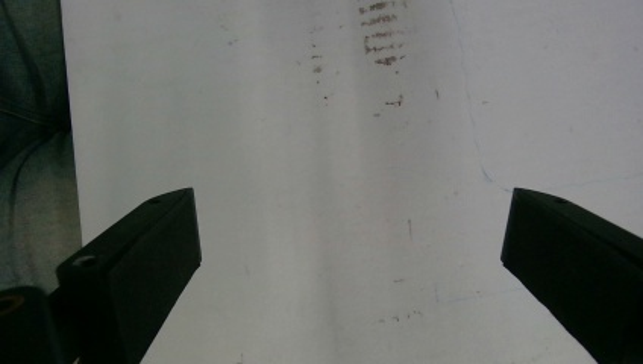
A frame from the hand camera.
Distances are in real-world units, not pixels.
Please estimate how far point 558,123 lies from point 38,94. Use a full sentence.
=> The segment joining point 558,123 and point 38,94 has a length of 505mm.
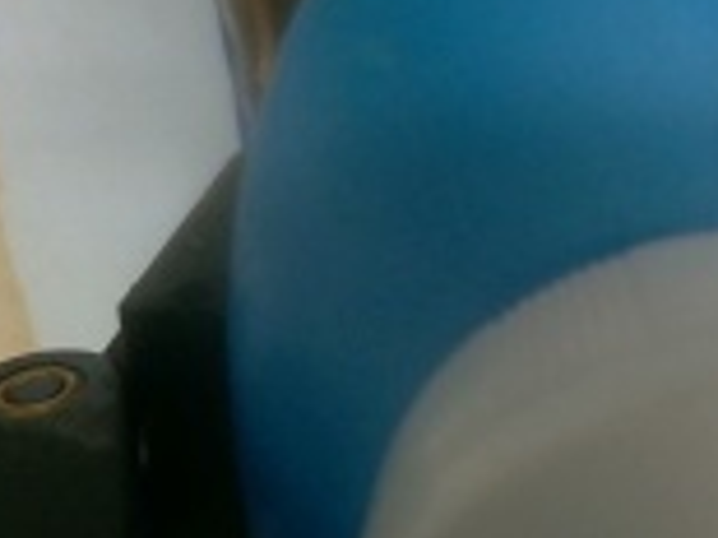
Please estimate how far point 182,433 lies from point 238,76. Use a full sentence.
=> The segment joining point 182,433 and point 238,76 has a length of 68mm.
